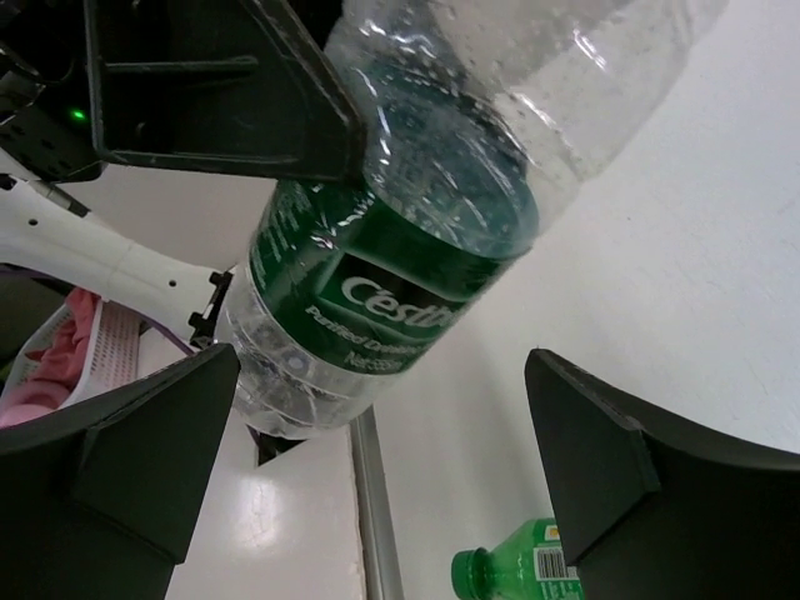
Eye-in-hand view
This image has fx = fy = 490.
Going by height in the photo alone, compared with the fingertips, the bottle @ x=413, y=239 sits higher.
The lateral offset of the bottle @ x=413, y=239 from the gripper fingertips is 9 mm right.
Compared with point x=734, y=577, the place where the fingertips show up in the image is higher.
